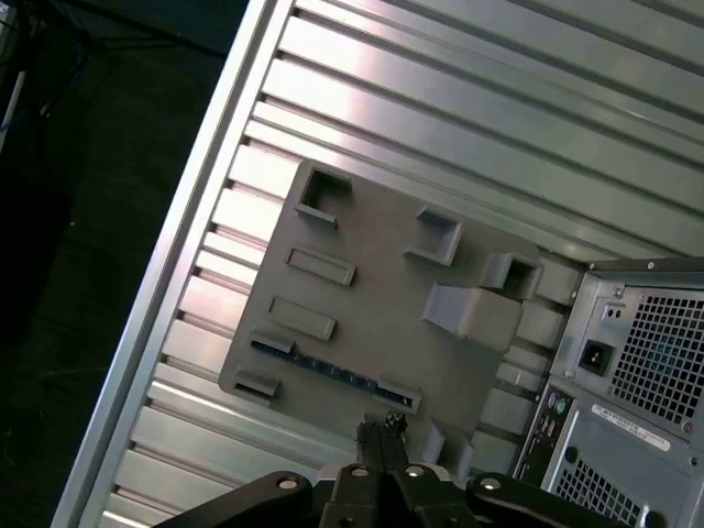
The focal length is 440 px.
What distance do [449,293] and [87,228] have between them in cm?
118.0

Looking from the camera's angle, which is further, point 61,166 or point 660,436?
point 61,166

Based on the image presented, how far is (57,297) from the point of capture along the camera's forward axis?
1169 mm

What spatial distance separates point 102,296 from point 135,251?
0.497ft

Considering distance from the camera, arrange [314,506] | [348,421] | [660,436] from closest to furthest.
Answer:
[314,506]
[660,436]
[348,421]

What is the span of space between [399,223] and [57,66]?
1250 mm

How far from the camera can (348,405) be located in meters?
0.364

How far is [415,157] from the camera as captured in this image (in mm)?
374

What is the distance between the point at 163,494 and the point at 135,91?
114.1 cm

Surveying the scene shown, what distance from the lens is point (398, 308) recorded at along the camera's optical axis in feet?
1.201

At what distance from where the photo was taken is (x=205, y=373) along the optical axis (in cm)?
37.1

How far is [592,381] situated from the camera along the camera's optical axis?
0.328m

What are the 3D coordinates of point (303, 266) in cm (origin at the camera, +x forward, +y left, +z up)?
(35.5, 3.8, 0.3)

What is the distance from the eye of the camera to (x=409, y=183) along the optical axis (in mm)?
374

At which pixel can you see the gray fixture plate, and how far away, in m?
(374,276), 0.366 m

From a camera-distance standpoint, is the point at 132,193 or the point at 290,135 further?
the point at 132,193

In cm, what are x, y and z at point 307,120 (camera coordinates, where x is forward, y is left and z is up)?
(37.4, 3.7, 12.9)

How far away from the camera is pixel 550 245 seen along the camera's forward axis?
374 millimetres
